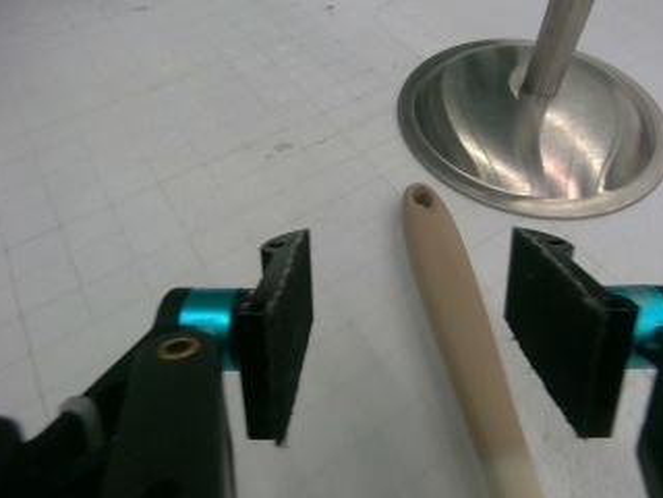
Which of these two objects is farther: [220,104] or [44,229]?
[220,104]

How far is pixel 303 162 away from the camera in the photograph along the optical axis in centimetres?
23.3

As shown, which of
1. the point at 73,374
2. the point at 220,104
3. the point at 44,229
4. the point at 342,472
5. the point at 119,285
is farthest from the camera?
the point at 220,104

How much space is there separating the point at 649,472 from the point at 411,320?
11.5 cm

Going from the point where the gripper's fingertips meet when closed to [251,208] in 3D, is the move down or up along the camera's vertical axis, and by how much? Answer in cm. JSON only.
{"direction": "up", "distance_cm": 2.6}

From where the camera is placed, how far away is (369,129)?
0.24m

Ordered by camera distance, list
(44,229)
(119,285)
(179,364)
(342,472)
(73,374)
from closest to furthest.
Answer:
(179,364) → (342,472) → (73,374) → (119,285) → (44,229)

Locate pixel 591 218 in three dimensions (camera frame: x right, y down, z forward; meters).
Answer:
(0.121, -0.014, 0.201)

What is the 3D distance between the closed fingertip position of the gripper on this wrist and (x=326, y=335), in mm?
74

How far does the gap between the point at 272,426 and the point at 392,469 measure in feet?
0.31

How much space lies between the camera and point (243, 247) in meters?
0.20

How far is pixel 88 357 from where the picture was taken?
0.591 ft

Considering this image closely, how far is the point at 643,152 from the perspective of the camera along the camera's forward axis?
0.22 metres

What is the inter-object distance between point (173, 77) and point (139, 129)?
0.05 m

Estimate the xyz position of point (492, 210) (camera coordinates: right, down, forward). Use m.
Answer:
(0.076, -0.018, 0.207)

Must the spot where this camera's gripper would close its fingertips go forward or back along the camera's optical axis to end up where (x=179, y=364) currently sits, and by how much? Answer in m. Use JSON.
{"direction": "back", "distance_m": 0.047}

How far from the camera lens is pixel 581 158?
0.21 meters

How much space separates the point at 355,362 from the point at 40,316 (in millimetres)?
130

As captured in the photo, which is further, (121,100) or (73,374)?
(121,100)

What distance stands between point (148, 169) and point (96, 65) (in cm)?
10.9

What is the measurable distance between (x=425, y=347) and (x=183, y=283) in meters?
0.10

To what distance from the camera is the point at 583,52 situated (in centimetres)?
27.1

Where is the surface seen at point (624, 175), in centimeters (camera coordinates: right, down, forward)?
(14.2, -3.6, 20.7)

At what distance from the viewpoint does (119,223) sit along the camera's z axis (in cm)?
21.8

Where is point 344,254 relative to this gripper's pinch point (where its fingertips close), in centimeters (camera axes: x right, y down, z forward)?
(-1.1, -0.4, 8.8)

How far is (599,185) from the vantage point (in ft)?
0.67

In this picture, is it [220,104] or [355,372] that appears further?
[220,104]
